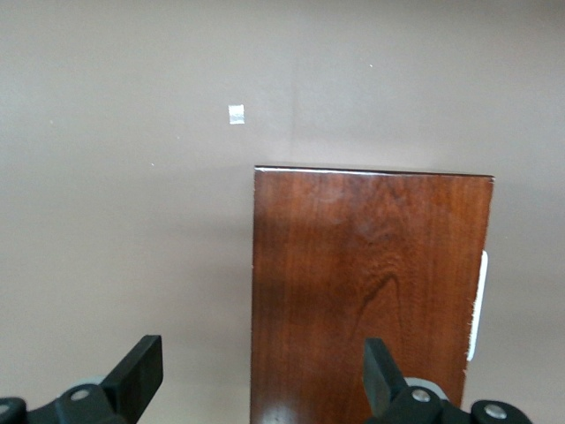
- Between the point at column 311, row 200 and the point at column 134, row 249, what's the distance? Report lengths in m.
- Approximately 0.387 meters.
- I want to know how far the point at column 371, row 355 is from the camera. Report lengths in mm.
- Approximately 139 millimeters.
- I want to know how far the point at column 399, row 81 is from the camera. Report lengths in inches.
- Approximately 21.4 inches.
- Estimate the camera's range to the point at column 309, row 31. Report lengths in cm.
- Approximately 53.6 centimeters.
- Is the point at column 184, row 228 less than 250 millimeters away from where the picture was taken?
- No.
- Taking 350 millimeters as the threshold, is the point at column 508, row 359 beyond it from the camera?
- Yes.
